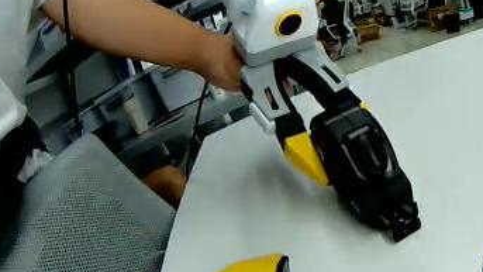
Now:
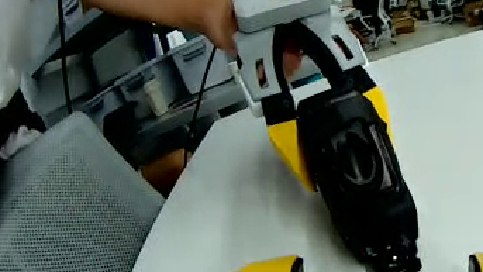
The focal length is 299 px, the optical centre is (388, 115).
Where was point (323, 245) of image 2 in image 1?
[330, 230]
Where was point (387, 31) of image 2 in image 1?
[353, 39]
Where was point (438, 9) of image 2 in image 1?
[402, 14]
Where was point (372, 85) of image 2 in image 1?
[359, 101]
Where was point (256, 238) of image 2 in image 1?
[272, 232]
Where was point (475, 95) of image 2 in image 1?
[440, 103]
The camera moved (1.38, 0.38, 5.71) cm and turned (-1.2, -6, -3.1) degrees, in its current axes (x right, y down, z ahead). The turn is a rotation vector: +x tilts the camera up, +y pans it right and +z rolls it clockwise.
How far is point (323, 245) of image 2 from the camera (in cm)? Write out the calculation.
In image 1: (330, 230)
Lens distortion: too large to triangulate
Estimated depth: about 17.2 cm
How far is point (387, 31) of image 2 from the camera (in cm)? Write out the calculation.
In image 1: (353, 39)
Lens distortion: small
With the camera's turn undone = (353, 39) rotated by (1.2, 6, 3.1) degrees = (389, 32)
Disparity in x = 389 - 387 = 2 px, too small to triangulate
Estimated depth: about 431.4 cm
